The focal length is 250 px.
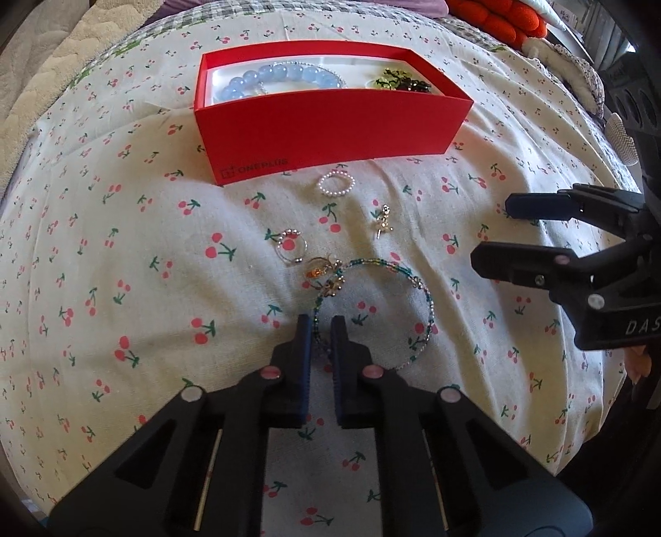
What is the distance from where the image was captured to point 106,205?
4.95 inches

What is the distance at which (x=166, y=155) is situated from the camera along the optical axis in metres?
0.141

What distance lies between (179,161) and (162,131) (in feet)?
0.157

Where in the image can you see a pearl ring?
(337, 184)

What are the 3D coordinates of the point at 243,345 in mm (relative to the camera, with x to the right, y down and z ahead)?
(-35, 39, 108)

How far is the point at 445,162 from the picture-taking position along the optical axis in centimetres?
17.2

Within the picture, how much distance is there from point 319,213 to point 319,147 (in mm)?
42

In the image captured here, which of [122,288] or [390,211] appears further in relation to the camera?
[390,211]

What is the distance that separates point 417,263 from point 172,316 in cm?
13.2

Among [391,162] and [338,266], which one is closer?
[338,266]

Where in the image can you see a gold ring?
(320,271)

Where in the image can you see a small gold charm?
(381, 220)

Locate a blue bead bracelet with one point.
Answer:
(272,77)

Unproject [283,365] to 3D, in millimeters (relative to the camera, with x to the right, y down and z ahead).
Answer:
(-13, 39, 89)

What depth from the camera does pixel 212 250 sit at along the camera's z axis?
122 mm

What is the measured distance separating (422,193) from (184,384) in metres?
0.175

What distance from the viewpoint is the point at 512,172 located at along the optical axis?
15.7 cm

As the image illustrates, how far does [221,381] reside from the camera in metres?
0.099

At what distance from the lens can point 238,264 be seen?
12.2 centimetres

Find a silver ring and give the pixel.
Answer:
[291, 246]

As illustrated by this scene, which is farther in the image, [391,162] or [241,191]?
[391,162]

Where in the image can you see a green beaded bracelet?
(417, 284)

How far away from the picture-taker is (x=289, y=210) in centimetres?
14.0
